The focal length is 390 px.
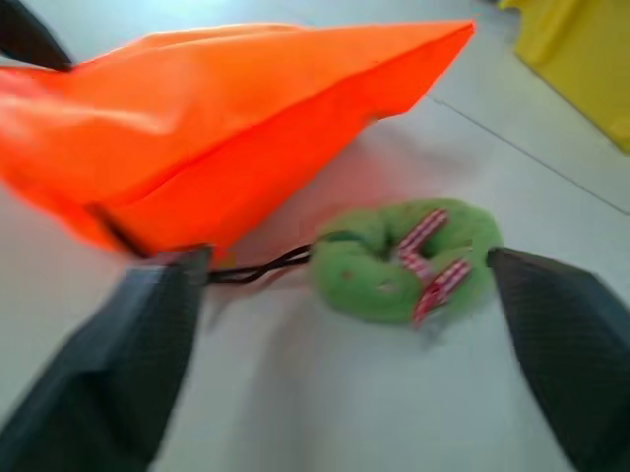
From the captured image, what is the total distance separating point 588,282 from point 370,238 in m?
0.078

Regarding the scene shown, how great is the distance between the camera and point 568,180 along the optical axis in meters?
0.201

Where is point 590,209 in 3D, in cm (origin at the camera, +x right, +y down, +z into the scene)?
(13.6, -1.3, 18.6)

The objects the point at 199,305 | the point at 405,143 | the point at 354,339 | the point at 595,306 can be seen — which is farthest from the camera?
the point at 405,143

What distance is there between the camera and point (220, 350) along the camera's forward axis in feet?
0.396

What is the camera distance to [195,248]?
0.315 ft

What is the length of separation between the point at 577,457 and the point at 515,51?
30.2 centimetres

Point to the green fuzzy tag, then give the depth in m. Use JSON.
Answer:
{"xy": [406, 258], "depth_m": 0.137}

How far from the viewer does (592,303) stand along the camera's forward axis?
0.216 feet

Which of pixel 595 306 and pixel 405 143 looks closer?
pixel 595 306

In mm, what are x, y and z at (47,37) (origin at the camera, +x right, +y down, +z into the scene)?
(-123, -93, 180)

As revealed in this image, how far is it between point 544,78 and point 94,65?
277mm

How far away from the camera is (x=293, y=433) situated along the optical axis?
0.108 metres

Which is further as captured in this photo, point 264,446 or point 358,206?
point 358,206

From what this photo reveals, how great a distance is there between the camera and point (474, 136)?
0.217 m

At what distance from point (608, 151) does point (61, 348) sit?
0.898 ft

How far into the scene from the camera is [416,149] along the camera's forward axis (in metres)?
0.203

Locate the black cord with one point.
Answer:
[261,268]

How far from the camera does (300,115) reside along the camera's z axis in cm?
13.0
